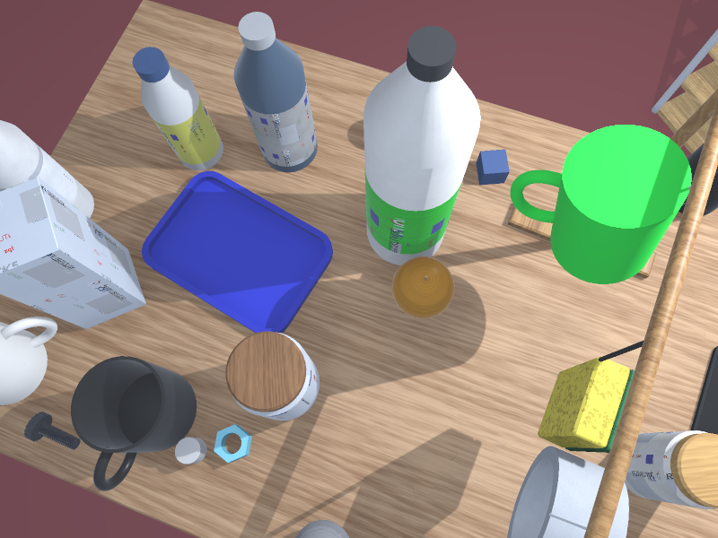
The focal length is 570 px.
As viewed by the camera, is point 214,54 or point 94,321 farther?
point 214,54

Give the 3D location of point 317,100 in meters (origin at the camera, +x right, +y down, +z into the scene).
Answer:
(-0.052, -0.209, 0.702)

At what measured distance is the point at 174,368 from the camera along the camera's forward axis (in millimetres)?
607

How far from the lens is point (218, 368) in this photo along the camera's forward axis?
605 mm

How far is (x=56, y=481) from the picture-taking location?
1390 mm

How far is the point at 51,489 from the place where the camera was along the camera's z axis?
138.6 centimetres

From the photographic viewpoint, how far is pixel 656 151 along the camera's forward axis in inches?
14.87

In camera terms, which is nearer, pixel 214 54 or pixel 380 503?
pixel 380 503

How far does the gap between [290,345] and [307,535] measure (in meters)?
0.176

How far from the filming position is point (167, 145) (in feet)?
2.257

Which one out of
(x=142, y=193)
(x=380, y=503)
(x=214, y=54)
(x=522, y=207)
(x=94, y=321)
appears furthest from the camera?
(x=214, y=54)

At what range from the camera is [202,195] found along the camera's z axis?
66.4cm

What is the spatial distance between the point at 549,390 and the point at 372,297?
0.688 feet

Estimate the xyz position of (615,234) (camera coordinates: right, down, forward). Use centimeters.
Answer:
(16.9, -2.3, 37.4)

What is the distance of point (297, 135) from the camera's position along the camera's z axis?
0.606 m

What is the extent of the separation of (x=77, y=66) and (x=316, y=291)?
60.65 inches

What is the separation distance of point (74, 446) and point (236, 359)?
22.1 cm
